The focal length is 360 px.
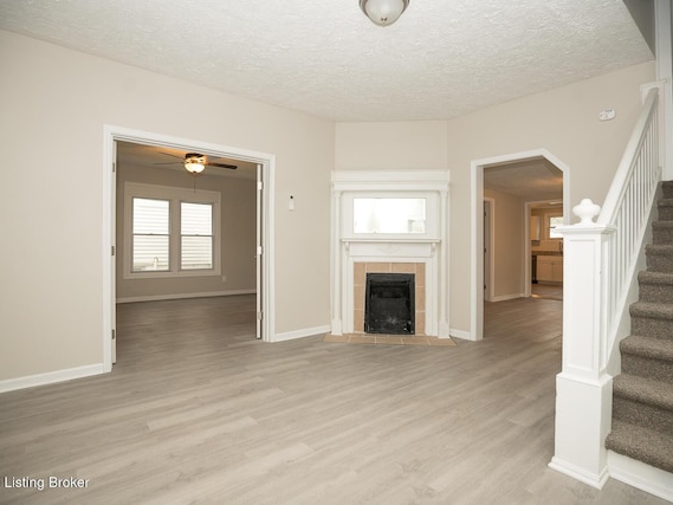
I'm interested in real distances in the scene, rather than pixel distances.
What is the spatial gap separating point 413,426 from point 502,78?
320 cm

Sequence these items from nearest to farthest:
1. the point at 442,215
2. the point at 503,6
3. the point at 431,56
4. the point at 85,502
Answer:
the point at 85,502 < the point at 503,6 < the point at 431,56 < the point at 442,215

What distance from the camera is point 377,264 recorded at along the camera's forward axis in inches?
179

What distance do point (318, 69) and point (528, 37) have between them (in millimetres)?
1702

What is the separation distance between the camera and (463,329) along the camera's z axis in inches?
176

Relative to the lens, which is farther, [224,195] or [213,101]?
[224,195]

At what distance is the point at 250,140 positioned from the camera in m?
4.00

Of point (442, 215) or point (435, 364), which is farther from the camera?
point (442, 215)

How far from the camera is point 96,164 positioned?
3065 mm

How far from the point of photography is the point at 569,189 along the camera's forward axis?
3611 millimetres

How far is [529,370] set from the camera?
10.6 ft

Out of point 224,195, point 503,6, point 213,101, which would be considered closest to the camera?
point 503,6

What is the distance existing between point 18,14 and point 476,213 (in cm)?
447

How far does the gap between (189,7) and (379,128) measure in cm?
269

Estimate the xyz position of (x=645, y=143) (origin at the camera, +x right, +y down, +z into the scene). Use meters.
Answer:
(2.20, -0.77, 2.60)

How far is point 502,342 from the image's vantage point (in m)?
4.26

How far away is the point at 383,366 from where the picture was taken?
3.35 meters

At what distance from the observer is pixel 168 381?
2.92 meters

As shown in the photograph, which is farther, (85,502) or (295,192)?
(295,192)

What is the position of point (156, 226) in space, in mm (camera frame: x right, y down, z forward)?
(-3698, -533, 7451)

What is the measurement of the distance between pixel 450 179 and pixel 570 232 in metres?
2.91

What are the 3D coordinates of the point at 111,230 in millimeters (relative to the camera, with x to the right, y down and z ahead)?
(-1990, -198, 3205)

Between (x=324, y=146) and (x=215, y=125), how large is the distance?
141 cm
